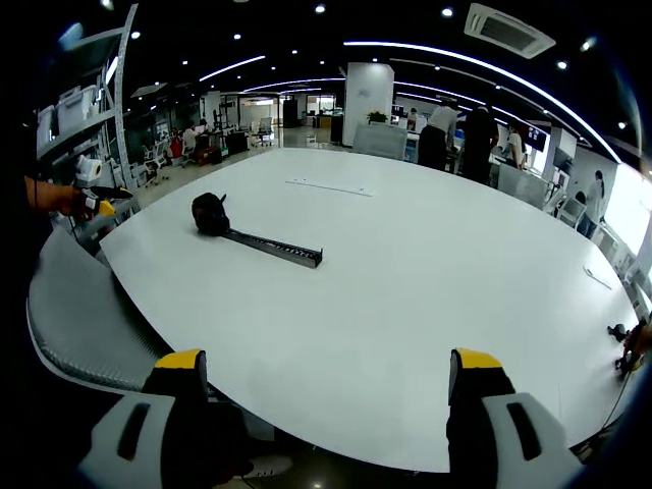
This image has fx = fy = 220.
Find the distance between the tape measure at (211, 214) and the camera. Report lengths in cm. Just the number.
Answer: 40
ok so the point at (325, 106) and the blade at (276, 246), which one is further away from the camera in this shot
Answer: point at (325, 106)
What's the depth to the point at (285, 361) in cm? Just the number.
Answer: 22
